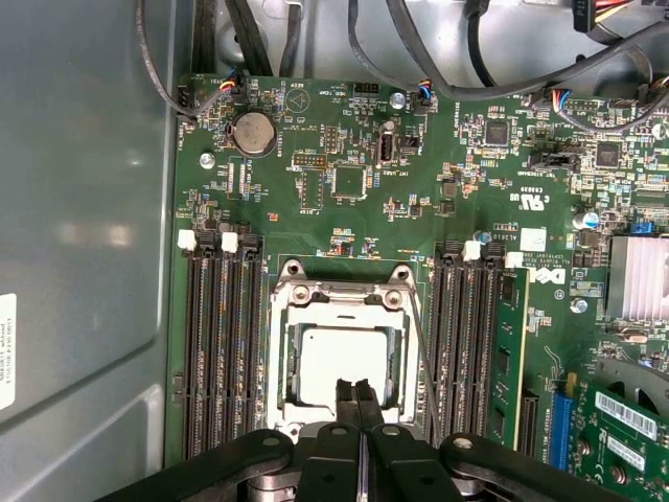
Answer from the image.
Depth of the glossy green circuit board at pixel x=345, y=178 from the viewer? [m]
about 0.213 m

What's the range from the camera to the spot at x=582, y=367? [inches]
about 8.6 in

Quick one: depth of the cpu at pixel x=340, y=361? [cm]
about 20.8 cm

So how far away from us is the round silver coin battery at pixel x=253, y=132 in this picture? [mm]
about 206 mm

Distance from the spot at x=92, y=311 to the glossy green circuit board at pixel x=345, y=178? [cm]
about 12.8 cm

